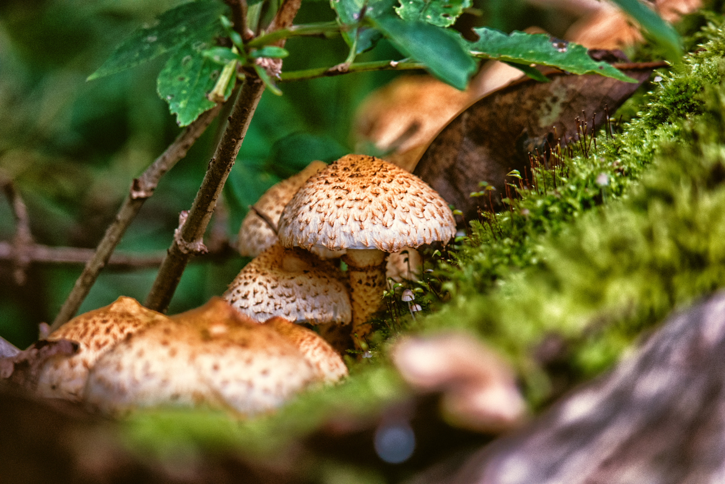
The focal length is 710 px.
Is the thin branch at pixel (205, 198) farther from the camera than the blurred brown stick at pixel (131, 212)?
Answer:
no
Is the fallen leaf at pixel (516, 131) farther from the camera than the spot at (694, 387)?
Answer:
yes
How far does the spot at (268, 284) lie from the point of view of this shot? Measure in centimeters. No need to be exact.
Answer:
26 centimeters
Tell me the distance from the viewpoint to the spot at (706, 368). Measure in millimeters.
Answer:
167 millimeters
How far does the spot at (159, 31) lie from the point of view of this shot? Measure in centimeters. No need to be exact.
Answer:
23 centimeters
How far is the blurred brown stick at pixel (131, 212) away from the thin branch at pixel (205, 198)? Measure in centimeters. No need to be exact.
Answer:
6 centimeters
